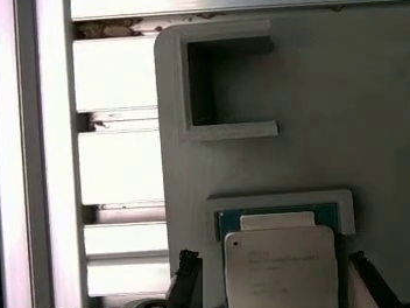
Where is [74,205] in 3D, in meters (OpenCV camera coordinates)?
(-0.056, 0.022, 0.209)

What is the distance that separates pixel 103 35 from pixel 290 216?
0.369 feet

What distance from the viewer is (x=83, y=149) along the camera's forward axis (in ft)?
0.676

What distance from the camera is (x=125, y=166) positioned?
20.4cm

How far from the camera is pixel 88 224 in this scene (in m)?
0.210

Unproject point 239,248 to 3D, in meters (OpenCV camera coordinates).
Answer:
(0.013, 0.036, 0.179)

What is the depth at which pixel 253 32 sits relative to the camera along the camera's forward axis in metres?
0.150

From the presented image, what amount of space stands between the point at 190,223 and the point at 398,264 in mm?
88

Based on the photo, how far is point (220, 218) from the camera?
18.2 cm

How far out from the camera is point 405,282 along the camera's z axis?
0.615ft

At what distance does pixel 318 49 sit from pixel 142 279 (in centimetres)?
12.4

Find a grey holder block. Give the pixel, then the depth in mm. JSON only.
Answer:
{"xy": [406, 145], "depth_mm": 182}

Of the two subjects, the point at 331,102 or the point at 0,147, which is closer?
the point at 331,102

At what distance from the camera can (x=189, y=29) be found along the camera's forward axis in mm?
154

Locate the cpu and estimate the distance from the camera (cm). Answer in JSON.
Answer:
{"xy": [280, 279], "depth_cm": 17.8}

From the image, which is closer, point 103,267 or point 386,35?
point 386,35

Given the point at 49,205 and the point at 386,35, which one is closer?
the point at 386,35

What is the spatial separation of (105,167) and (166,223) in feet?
0.117

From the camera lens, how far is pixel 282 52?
0.613 feet
